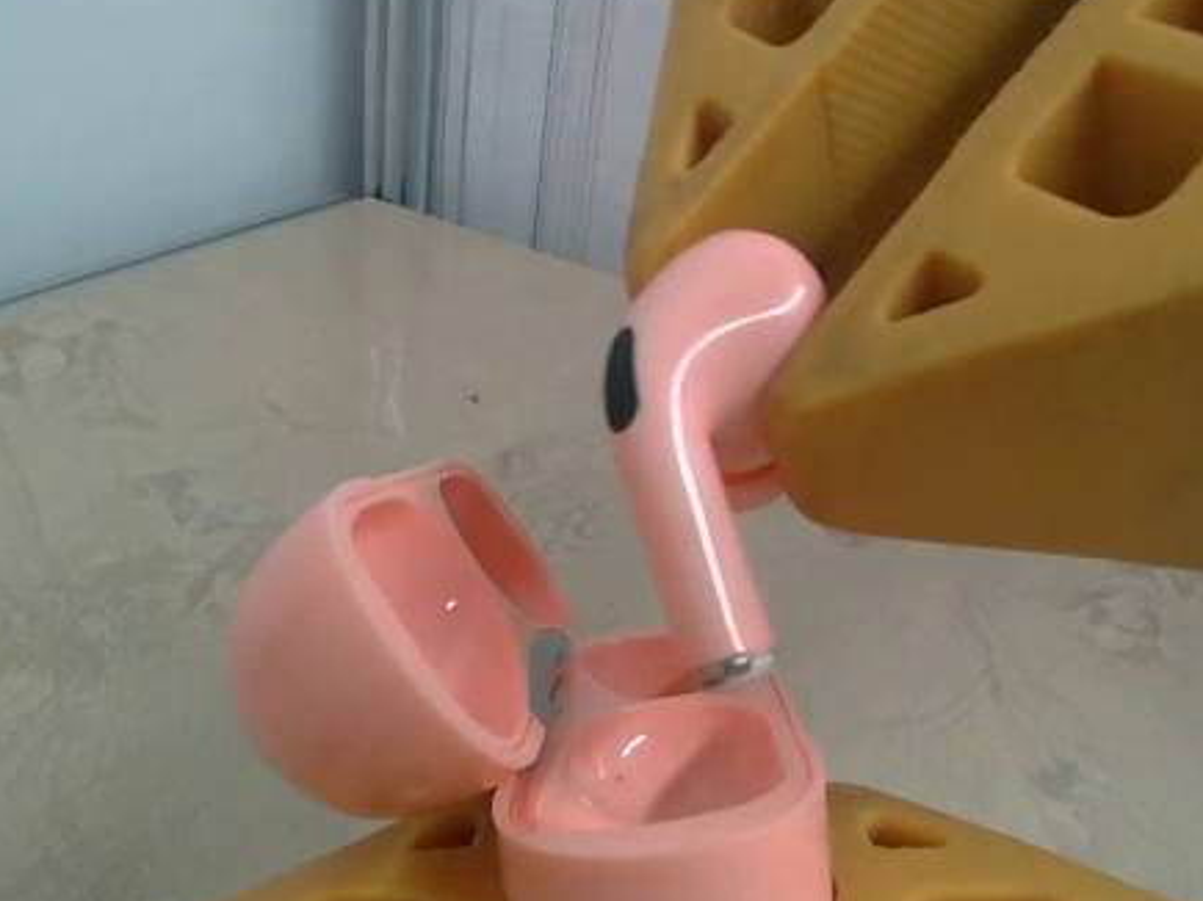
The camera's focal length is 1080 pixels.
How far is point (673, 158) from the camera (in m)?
0.087
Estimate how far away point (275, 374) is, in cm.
57.3
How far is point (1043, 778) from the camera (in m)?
0.397
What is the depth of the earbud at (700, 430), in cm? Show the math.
Physical size ≈ 2.8 cm
Endpoints: (672, 629), (729, 232)
Apparent size = √((729 − 672)² + (629 − 232)²) = 401 px
Depth = focal length × physical size ÷ apparent size = 1080 × 2.8 ÷ 401 = 7.5 cm
